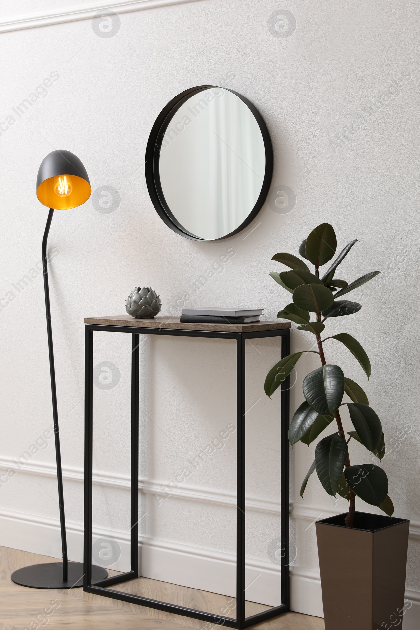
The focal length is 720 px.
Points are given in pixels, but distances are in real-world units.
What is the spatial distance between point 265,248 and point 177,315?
468 millimetres

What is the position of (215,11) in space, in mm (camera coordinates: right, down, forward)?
(24, -1204, 2829)

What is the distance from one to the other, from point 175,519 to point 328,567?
84 cm

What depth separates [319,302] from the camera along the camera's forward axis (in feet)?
7.38

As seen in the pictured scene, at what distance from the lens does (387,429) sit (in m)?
2.53

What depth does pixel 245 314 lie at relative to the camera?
252cm

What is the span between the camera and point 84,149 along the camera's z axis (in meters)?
3.20

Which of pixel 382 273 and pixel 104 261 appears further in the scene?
pixel 104 261

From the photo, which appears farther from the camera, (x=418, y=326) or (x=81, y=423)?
(x=81, y=423)

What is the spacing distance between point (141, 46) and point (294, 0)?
2.32ft

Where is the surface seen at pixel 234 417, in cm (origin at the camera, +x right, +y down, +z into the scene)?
(10, 40, 284)

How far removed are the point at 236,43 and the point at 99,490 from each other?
77.6 inches

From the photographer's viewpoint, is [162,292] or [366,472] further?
[162,292]

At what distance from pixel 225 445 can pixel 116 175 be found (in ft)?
4.07

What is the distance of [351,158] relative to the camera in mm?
2576

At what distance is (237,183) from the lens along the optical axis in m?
2.80

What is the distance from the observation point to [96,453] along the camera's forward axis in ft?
10.6

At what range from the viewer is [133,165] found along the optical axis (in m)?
3.07

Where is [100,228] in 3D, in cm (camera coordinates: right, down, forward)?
(-48, -38, 317)

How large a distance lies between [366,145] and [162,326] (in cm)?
97

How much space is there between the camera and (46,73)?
3.28 meters
